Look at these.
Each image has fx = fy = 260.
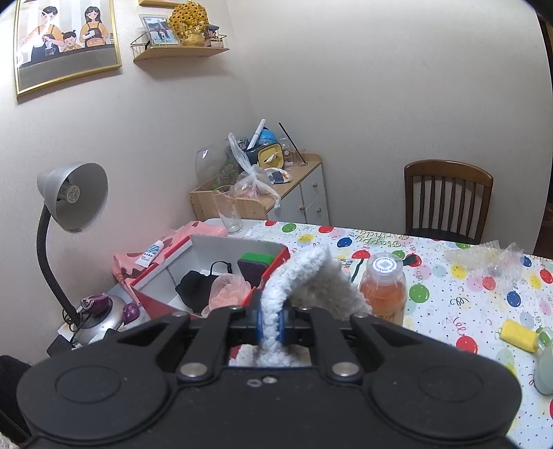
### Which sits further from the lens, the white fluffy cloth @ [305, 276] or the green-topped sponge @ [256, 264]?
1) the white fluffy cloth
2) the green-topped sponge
2

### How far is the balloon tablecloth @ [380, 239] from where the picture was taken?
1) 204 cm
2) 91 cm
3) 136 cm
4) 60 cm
4

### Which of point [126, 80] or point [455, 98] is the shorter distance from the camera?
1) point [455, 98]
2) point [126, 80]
2

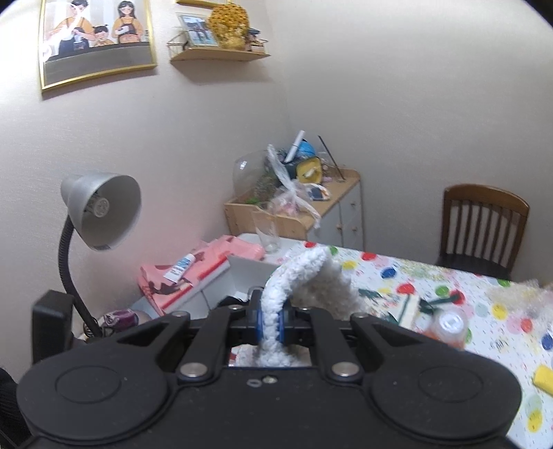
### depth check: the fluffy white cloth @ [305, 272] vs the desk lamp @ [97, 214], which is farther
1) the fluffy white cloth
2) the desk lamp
2

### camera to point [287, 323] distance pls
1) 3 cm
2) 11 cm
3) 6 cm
2

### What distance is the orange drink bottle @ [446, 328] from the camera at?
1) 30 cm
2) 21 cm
2

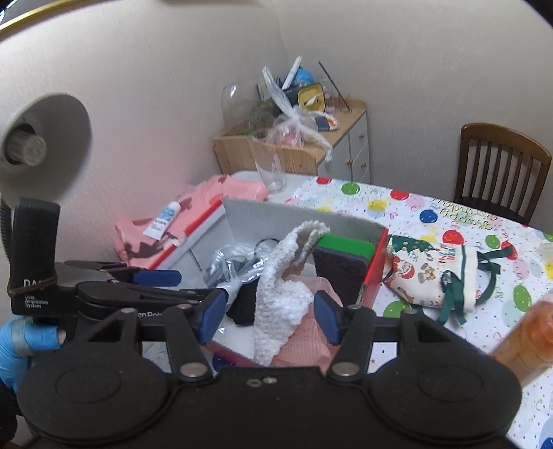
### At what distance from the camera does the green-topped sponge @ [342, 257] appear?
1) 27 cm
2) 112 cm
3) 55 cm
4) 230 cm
1

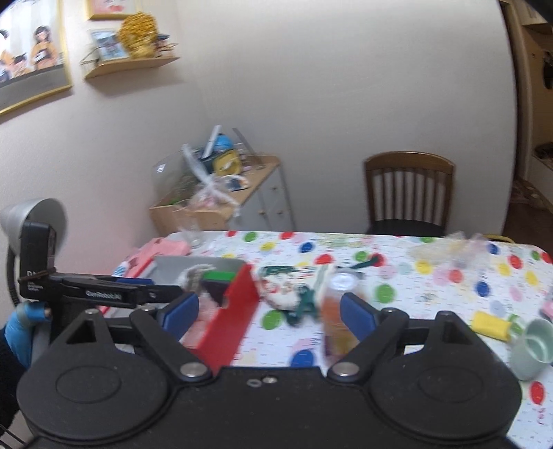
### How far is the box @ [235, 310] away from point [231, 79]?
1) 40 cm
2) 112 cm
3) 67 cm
2

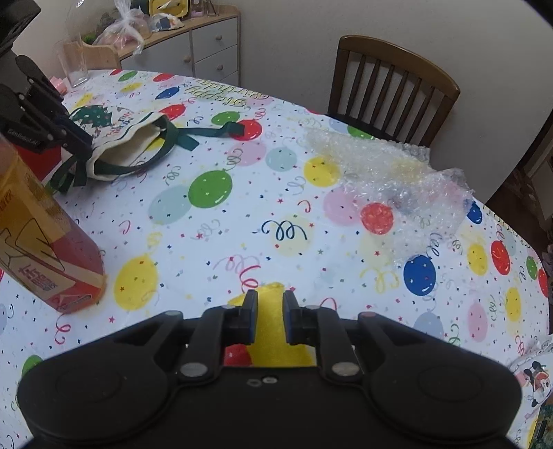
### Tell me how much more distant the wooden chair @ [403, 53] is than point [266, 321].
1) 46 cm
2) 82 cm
1

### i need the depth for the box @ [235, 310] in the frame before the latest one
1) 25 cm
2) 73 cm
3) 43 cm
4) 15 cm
3

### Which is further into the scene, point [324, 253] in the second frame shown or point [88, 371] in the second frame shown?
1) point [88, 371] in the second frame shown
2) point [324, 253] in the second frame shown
2

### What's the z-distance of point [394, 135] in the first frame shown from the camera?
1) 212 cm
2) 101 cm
2

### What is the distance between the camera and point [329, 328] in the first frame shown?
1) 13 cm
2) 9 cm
2

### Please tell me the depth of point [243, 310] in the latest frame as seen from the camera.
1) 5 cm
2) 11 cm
2

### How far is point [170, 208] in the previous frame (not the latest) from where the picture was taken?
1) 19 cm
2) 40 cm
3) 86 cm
3

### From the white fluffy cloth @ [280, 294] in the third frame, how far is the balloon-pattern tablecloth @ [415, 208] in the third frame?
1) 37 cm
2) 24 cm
1

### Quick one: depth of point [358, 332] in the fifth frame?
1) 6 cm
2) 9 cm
2

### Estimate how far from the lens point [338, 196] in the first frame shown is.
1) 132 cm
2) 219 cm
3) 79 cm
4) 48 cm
1

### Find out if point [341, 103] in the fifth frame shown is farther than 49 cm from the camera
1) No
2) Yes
2

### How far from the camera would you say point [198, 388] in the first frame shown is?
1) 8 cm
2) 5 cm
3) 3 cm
2

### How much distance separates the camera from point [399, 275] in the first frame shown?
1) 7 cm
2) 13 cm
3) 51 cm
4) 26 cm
4

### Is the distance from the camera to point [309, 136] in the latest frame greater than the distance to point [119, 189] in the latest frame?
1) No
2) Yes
2

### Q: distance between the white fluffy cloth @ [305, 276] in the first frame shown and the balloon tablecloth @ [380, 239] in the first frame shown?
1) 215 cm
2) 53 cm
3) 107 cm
2

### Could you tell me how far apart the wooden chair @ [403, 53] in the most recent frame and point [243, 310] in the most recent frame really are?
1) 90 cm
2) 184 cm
1

